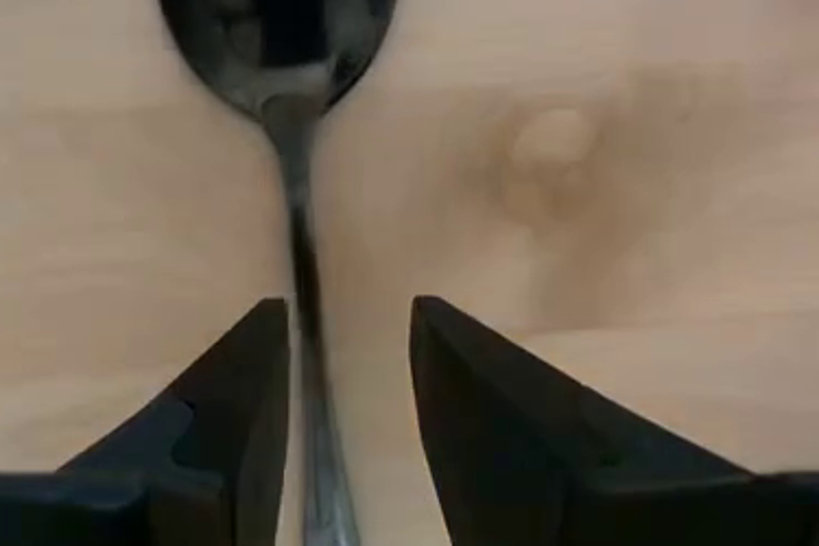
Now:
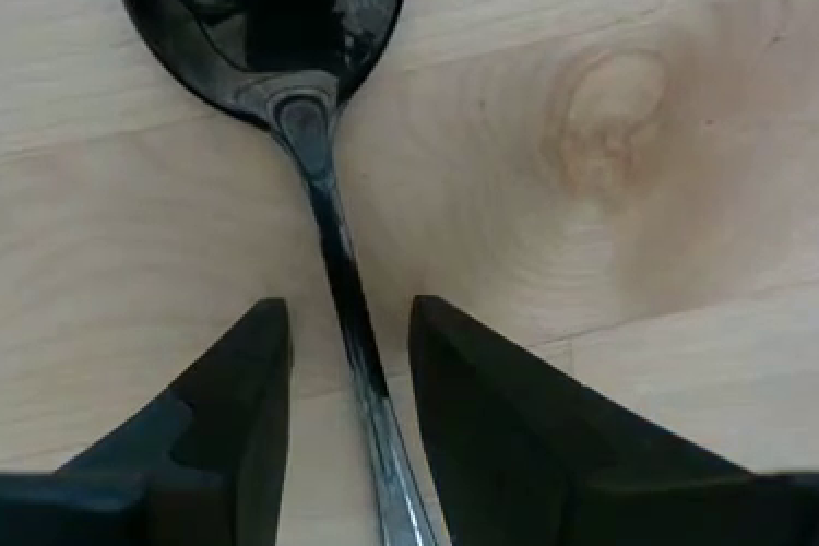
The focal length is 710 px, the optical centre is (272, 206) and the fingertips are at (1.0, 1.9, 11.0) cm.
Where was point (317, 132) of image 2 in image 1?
[297, 131]
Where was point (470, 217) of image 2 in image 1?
[416, 224]
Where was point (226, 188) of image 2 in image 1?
[213, 166]
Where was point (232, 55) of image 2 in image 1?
[237, 58]
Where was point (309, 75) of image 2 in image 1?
[297, 81]
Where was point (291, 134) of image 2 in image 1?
[275, 128]
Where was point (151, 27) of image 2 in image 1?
[180, 22]
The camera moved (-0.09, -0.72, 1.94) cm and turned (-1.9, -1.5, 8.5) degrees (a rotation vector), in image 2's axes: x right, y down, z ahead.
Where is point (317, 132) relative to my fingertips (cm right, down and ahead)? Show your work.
Same point in image 1: (297, 131)
Lens distortion: small
With the camera's turn undone = (297, 131) rotated by (1.9, 1.5, -8.5) degrees = (303, 103)
Parallax in y = 103 - 132 = -29 px
Pixels from centre = 103 - 206 = -103 px
Depth = (focal length * move down - pixels from centre * move ahead) / parallax = (710 * (-0.72) - (-103) * 1.94) / (-29) = (-511.2 - (-199.82)) / (-29) = -311.38 / (-29) = 10.7 cm
Right of the camera = (x - centre x) * depth / focal length = (317 - 272) * 10.7 / 710 = 0.7 cm
Down from the camera = (y - centre y) * depth / focal length = (132 - 206) * 10.7 / 710 = -1.1 cm
Offset = (right, down, depth) - fingertips = (0.7, -1.1, 10.7) - (1.0, 1.9, 11.0) = (-0.3, -3.0, -0.3) cm
Would closing now pinch that exact spot? no
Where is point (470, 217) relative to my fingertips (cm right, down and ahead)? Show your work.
Same point in image 1: (416, 224)
Lens distortion: small
With the camera's turn undone = (416, 224) rotated by (1.9, 1.5, -8.5) degrees = (435, 178)
Parallax in y = 178 - 217 = -39 px
Pixels from centre = 178 - 206 = -28 px
Depth = (focal length * move down - pixels from centre * move ahead) / parallax = (710 * (-0.72) - (-28) * 1.94) / (-39) = (-511.2 - (-54.32)) / (-39) = -456.88 / (-39) = 11.7 cm
Right of the camera = (x - centre x) * depth / focal length = (470 - 272) * 11.7 / 710 = 3.3 cm
Down from the camera = (y - centre y) * depth / focal length = (217 - 206) * 11.7 / 710 = 0.2 cm
Offset = (right, down, depth) - fingertips = (3.3, 0.2, 11.7) - (1.0, 1.9, 11.0) = (2.3, -1.7, 0.7) cm
Would closing now pinch that exact spot? maybe
